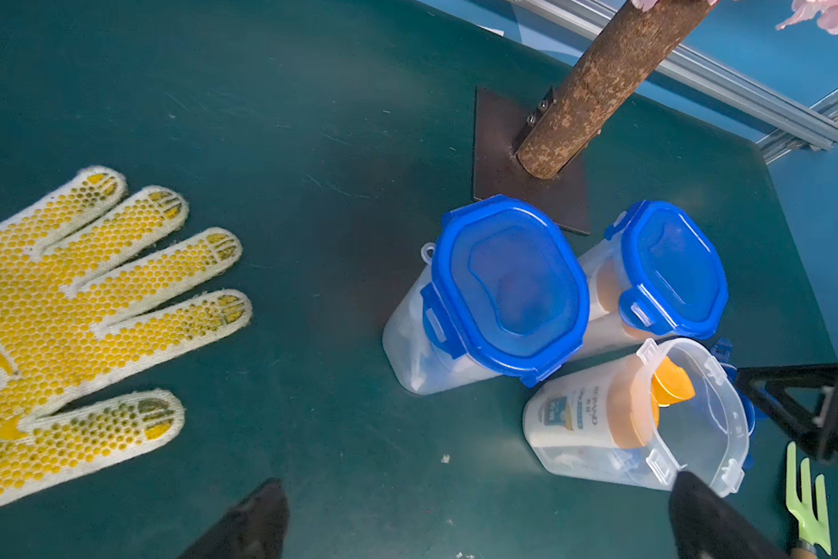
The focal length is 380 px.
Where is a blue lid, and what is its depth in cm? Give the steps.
Pixel: (505, 294)
Edges: (485, 365), (535, 209)
Apparent size = √((535 − 485)² + (365 − 209)²) = 164 px
True size ≈ 8.2 cm
Distance from the camera = focal length × true size / apparent size = 380 × 8.2 / 164 = 19.0 cm
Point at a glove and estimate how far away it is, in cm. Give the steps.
Pixel: (47, 328)
Edges: (24, 210), (116, 462)
Apparent size = √((116 − 24)² + (462 − 210)²) = 268 px
True size ≈ 14.7 cm
Distance from the camera = focal length × true size / apparent size = 380 × 14.7 / 268 = 20.8 cm
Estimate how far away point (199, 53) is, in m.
0.30
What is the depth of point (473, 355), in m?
0.17
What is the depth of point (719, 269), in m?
0.25
